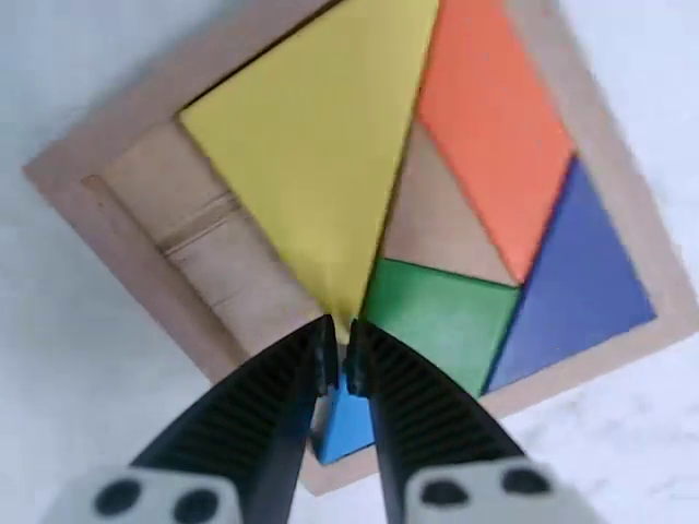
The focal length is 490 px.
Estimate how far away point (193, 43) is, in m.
0.116
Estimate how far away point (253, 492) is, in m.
0.076
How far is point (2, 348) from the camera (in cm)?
15.0
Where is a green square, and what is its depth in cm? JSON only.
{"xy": [442, 318], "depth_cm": 14.3}
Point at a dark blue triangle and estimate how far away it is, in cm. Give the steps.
Location: (579, 283)
Endpoints: (529, 274), (648, 320)
Size in the image = √((648 - 529)² + (320 - 274)²) = 128 px
Actual size ≈ 3.7 cm
Distance = focal length × actual size / size in the image = 490 × 3.7 / 128 = 14.2 cm
